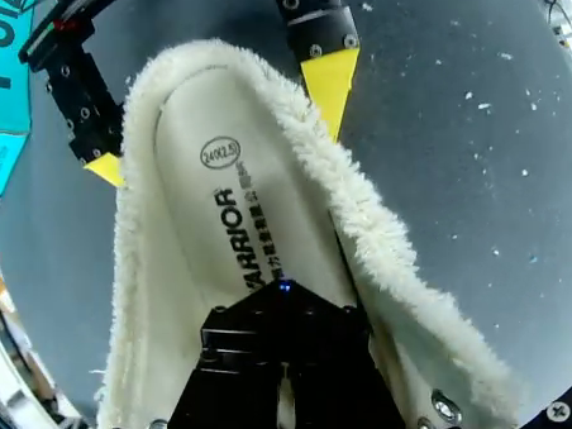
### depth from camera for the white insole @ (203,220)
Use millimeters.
102 millimeters

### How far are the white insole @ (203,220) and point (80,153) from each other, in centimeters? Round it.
6 centimeters

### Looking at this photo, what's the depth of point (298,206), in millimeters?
96 millimeters

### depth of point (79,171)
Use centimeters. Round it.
15 centimeters

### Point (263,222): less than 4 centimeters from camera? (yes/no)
no

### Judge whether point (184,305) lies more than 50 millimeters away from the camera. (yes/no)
yes

